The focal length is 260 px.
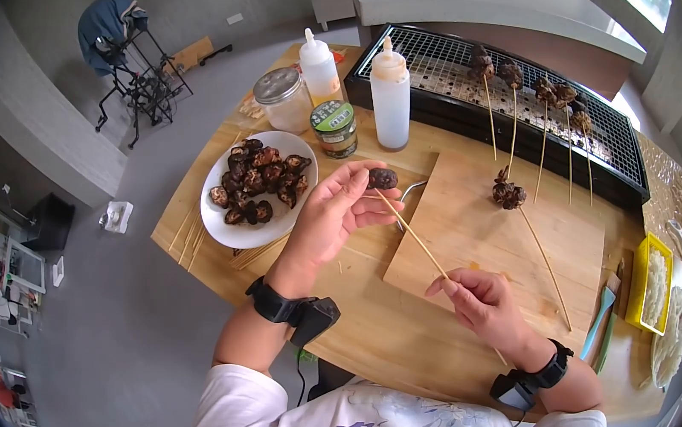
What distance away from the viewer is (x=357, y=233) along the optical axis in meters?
0.348

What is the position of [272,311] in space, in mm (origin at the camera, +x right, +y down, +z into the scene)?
(-72, 104, 258)

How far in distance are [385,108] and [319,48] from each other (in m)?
0.125

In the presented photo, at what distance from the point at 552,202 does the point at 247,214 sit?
1.521ft

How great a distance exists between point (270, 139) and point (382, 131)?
7.10 inches

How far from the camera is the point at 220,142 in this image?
1.555ft

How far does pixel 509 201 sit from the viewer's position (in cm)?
28.4

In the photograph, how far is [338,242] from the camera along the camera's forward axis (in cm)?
28.2

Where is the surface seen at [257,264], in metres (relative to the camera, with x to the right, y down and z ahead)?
(-0.119, 0.073, 0.356)

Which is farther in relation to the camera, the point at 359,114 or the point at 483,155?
the point at 359,114

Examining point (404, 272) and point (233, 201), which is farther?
point (233, 201)

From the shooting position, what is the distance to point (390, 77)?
270mm

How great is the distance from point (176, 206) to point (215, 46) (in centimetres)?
252.1

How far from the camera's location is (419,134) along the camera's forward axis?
404 millimetres

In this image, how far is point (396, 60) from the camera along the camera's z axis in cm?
25.8

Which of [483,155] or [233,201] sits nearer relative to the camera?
[483,155]

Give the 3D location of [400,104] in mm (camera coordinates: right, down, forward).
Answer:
(80, -144, 322)

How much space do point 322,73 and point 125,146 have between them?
243.7cm

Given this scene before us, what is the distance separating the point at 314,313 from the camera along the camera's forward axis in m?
0.259

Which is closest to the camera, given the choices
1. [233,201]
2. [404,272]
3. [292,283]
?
[292,283]

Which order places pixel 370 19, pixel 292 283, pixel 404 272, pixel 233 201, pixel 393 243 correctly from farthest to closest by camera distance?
pixel 370 19, pixel 233 201, pixel 393 243, pixel 404 272, pixel 292 283

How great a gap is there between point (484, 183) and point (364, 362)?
0.943 ft

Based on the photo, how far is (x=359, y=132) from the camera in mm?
427
